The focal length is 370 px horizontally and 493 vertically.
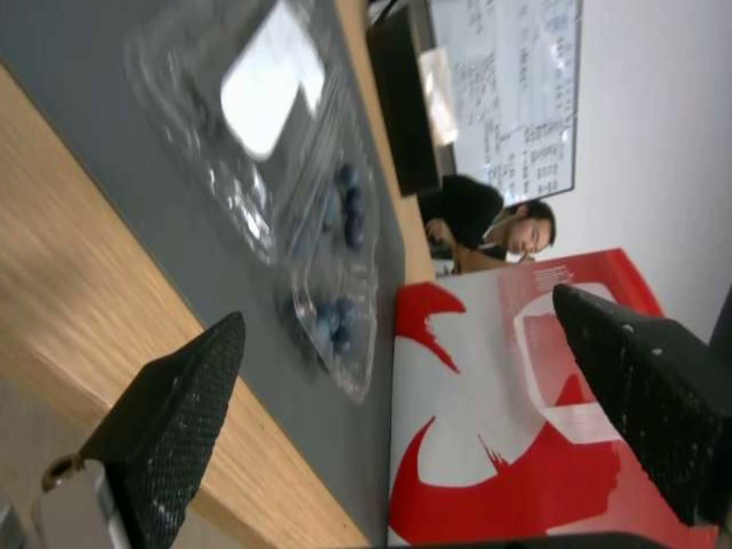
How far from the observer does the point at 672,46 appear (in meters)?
2.196

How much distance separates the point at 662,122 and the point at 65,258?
3.149m

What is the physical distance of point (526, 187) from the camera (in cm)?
286.3

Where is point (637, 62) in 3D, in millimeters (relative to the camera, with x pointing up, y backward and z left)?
(1001, -2265, -1672)

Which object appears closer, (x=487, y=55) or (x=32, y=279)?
(x=32, y=279)

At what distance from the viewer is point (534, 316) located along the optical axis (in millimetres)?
411

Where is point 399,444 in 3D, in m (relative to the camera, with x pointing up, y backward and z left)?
(-0.132, -0.399, -0.037)

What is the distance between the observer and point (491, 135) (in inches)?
105.64

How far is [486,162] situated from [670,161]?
1199mm

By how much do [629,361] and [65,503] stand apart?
0.114 metres

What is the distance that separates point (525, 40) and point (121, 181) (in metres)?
2.648

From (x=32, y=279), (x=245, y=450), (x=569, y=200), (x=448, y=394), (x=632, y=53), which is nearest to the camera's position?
(x=32, y=279)

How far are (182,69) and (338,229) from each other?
18.6 centimetres

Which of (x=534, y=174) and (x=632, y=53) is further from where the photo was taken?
(x=534, y=174)

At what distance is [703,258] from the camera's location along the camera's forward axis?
9.255 feet

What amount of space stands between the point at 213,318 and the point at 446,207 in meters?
1.813

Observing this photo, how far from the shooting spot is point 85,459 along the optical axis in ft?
0.222

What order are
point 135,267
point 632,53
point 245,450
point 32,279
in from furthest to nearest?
point 632,53 → point 245,450 → point 135,267 → point 32,279

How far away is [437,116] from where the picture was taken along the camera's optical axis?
25.51 inches

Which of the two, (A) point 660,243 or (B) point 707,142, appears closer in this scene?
(B) point 707,142

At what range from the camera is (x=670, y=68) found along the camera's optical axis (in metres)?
2.249

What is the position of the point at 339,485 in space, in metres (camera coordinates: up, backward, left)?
(-0.114, -0.278, 0.018)

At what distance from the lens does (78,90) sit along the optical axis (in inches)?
5.03
